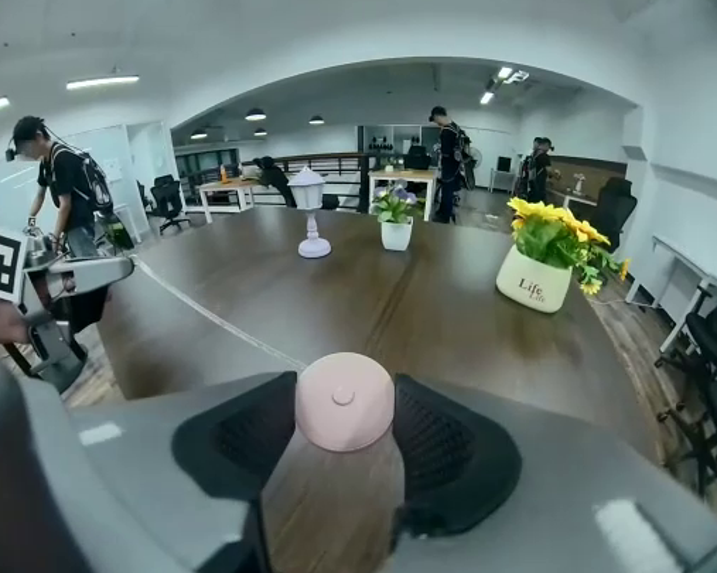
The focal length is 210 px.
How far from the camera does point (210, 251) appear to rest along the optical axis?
1.677ft

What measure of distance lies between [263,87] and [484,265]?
12.696 feet

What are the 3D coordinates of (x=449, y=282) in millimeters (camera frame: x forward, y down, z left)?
(385, -7, -170)

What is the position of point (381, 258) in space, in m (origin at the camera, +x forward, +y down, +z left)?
(0.464, -0.062, -0.050)

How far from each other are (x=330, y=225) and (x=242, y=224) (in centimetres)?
34.7

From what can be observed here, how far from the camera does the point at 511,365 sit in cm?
22.9

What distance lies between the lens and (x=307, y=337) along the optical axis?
0.275 meters

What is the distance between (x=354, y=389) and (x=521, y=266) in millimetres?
352

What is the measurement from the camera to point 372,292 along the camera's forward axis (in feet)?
1.181

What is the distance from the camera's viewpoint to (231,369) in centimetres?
22.3

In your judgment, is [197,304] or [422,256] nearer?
[197,304]

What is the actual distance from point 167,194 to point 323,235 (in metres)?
3.979

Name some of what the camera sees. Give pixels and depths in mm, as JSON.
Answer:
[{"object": "round pink tape measure", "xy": [345, 401], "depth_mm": 92}]

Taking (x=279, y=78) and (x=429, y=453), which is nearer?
(x=429, y=453)

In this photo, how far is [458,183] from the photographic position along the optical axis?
2760 mm

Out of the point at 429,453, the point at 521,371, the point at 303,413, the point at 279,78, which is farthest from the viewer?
the point at 279,78

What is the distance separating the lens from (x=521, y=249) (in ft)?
1.025

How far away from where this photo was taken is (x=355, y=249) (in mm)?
504
